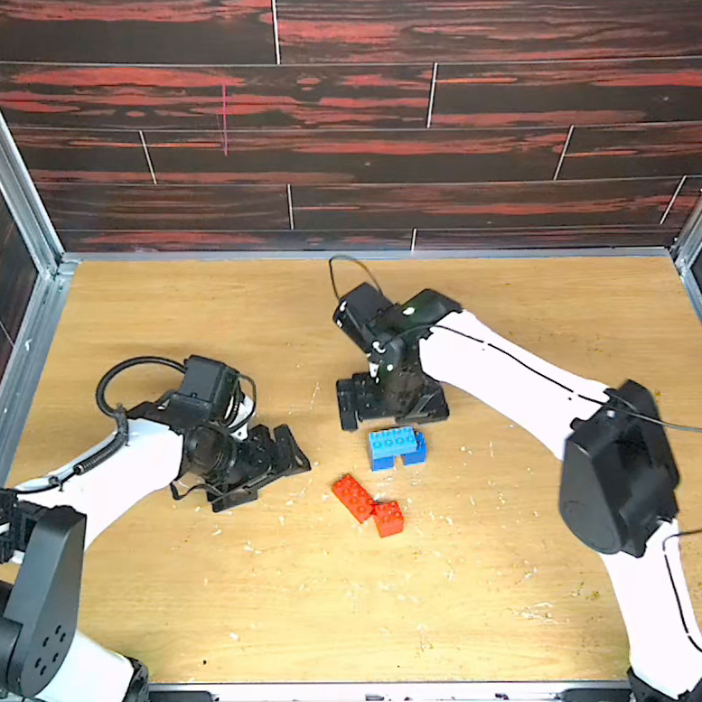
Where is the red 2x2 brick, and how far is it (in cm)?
(390, 519), 87.4 cm
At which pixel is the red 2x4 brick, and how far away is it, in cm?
(357, 501), 91.0 cm
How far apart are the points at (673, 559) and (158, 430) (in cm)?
48.9
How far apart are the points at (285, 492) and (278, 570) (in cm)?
10.6
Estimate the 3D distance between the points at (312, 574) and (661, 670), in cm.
41.3
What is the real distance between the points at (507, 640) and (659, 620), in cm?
26.3
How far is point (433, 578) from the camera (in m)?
0.86
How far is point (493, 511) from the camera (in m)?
0.92
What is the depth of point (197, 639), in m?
0.82
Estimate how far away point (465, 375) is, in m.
0.63
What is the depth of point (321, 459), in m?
0.97
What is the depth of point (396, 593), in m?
0.85
